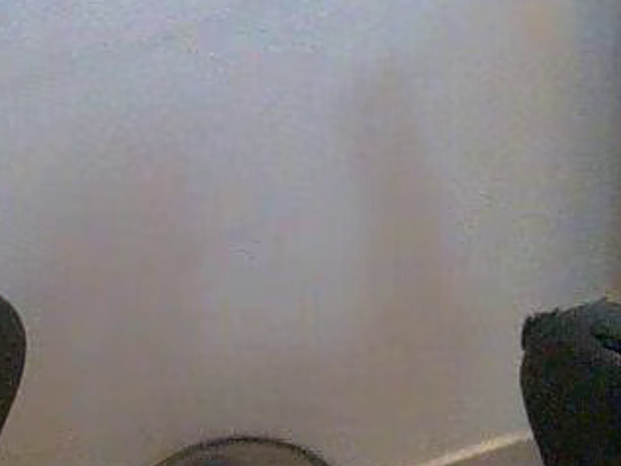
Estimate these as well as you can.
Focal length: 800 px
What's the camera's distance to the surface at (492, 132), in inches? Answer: 27.0
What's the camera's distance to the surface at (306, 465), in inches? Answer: 34.0
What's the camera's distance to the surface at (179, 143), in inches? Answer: 23.8
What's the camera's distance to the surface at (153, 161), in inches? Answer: 23.9
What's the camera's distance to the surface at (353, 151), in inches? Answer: 25.9
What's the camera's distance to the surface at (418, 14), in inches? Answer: 23.6
